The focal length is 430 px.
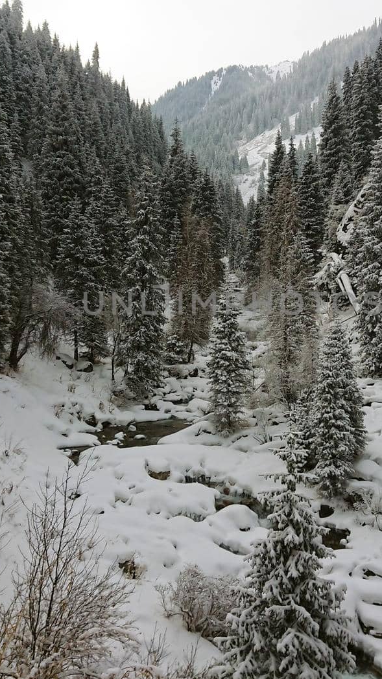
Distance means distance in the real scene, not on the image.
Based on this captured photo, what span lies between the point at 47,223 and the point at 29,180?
33.3 ft

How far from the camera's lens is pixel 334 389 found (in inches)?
605

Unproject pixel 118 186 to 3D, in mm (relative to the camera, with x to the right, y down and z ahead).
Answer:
(-8601, -18473, 51370)

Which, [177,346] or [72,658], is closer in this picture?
[72,658]

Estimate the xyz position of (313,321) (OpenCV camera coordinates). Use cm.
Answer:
(674, -108, 2318)

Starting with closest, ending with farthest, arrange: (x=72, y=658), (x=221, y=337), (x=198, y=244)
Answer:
(x=72, y=658) < (x=221, y=337) < (x=198, y=244)

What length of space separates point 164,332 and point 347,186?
824 inches

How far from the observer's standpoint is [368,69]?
41.1m

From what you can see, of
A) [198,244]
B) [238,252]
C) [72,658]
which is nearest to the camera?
[72,658]

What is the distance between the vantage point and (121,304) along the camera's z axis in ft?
95.5

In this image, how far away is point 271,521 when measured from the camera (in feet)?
21.9

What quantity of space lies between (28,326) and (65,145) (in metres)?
28.4

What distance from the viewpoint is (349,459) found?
14848 millimetres

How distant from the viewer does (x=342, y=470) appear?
14380 mm

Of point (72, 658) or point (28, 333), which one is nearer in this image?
point (72, 658)

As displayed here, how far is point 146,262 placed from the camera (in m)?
28.5

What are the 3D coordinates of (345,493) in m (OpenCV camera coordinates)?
(5.18, 5.06, 14.54)

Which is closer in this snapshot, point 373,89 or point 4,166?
point 4,166

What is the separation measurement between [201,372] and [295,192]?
17367 millimetres

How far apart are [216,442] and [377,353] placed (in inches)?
346

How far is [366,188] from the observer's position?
2277 cm

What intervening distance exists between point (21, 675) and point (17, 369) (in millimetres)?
23182

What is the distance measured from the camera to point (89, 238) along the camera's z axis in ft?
106
